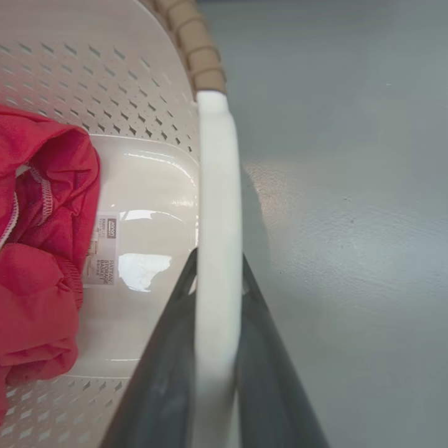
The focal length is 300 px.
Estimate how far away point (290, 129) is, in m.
0.22
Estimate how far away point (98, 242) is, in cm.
21.7
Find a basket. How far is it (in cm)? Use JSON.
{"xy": [106, 64], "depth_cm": 16.6}
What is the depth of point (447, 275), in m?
0.20
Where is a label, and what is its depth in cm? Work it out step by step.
Pixel: (101, 271)
Opposite edges: (100, 286), (101, 214)
Size in pixels = sqrt((101 - 100)^2 + (286 - 214)^2) = 72 px
Real size ≈ 5.1 cm
Distance from the camera = focal length * real size / size in pixels = 300 * 5.1 / 72 = 21.2 cm
